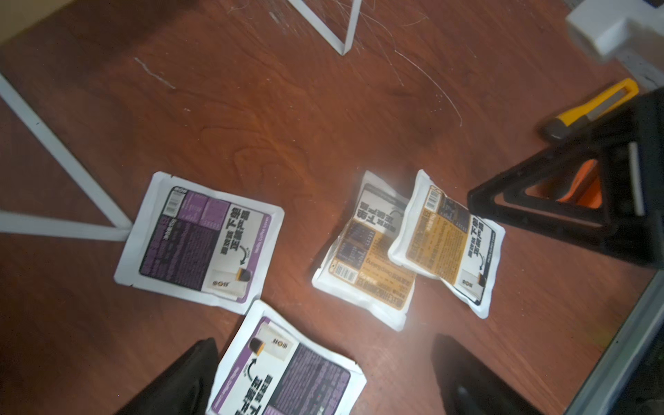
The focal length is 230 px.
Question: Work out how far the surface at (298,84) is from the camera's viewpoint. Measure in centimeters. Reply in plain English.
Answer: From the viewpoint of this photo, the surface at (298,84) is 25.9 cm away.

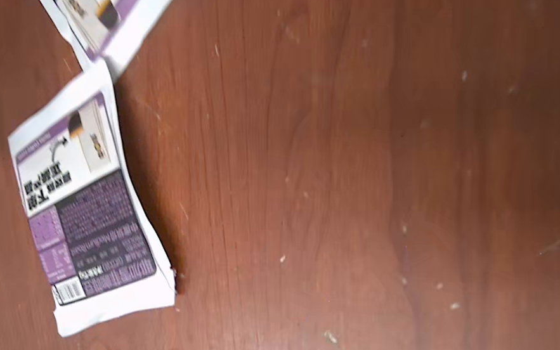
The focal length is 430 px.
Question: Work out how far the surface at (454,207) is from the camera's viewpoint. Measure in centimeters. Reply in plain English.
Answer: From the viewpoint of this photo, the surface at (454,207) is 16.8 cm away.

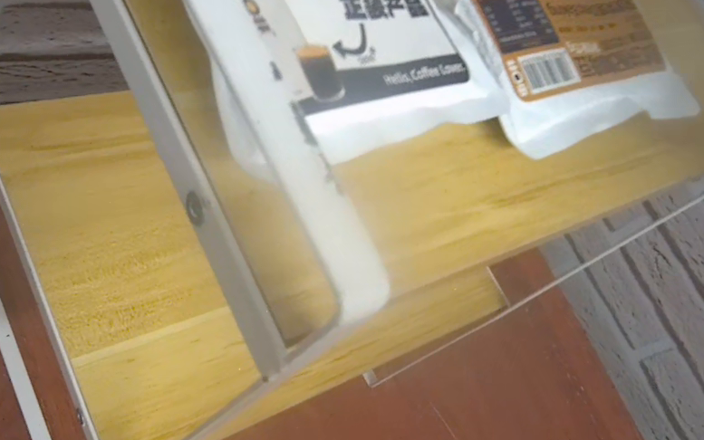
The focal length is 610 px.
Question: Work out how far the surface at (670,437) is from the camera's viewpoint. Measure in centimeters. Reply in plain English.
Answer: From the viewpoint of this photo, the surface at (670,437) is 72.9 cm away.

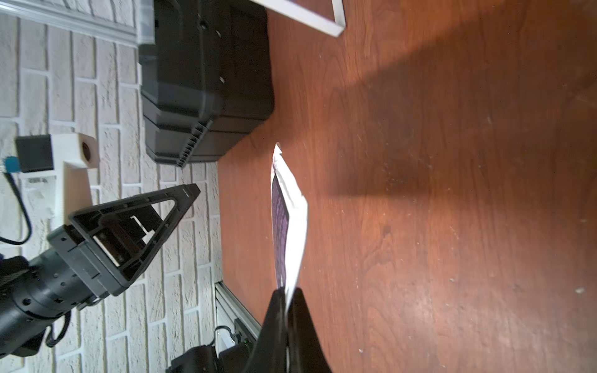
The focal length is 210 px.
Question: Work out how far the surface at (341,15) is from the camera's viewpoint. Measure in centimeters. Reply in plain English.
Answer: From the viewpoint of this photo, the surface at (341,15) is 21.5 cm away.

